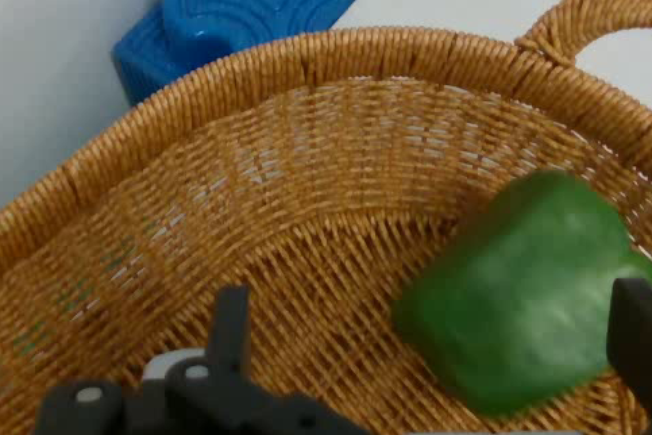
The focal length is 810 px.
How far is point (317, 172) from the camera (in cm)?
33.1
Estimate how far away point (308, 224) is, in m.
0.34
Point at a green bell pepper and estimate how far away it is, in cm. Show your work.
Pixel: (524, 292)
Opposite edges: (443, 385), (620, 218)
Apparent span = sqrt((620 - 443)**2 + (385 - 218)**2) = 243 px
Physical span ~ 8.1 cm
Distance from the camera = focal length * physical span / apparent span = 810 * 8.1 / 243 = 27.0 cm
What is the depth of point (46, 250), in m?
0.29
